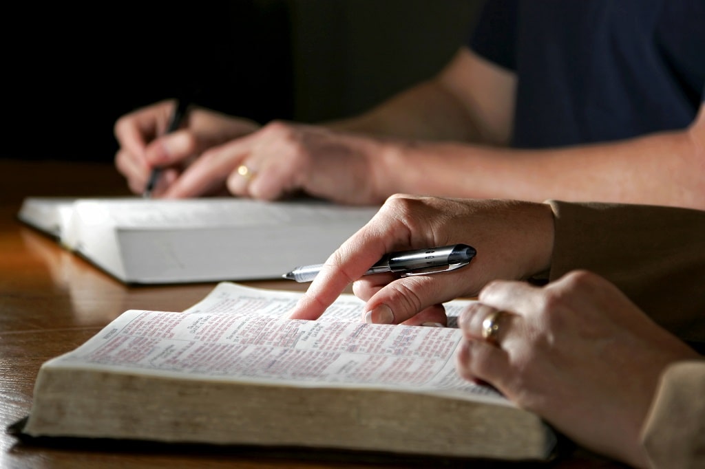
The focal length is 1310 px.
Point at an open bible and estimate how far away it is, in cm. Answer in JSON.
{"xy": [279, 384], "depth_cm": 65.2}
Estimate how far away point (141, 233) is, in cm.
104.0
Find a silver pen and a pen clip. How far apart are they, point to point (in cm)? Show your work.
Silver pen: at (405, 263), depth ≈ 81.7 cm
Pen clip: at (434, 269), depth ≈ 81.4 cm
Gap across the image ≈ 1.9 cm
Depth gap = 81.7 - 81.4 = 0.3 cm
Straight-line distance = √(gap across the image² + depth gap²) = √(1.9² + 0.3²) = 1.9 cm
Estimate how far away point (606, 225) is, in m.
0.860
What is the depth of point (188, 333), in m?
0.732
